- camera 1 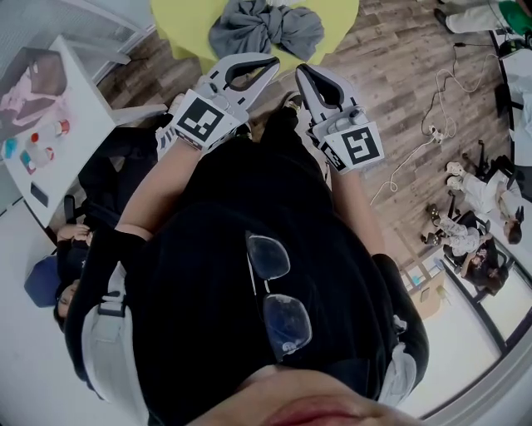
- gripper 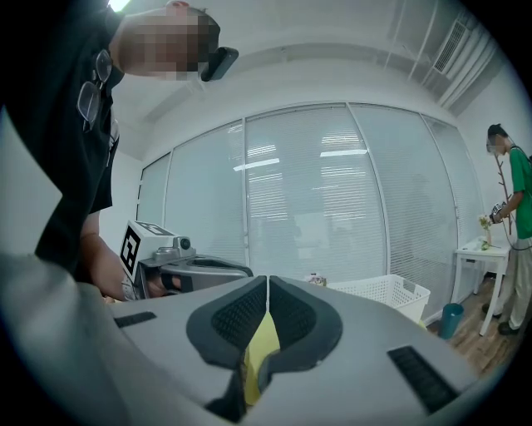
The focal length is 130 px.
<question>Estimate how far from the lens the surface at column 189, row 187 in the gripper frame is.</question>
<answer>Approximately 1.243 m.</answer>
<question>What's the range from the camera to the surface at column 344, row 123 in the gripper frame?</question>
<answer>Approximately 0.943 m.</answer>
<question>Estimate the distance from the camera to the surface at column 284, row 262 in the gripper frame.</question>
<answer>Approximately 0.913 m.</answer>
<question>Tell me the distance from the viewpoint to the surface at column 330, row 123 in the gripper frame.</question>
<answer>Approximately 0.979 m.</answer>
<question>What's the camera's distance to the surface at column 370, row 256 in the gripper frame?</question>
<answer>Approximately 0.768 m.</answer>
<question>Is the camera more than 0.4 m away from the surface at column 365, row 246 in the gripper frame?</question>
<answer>Yes.</answer>
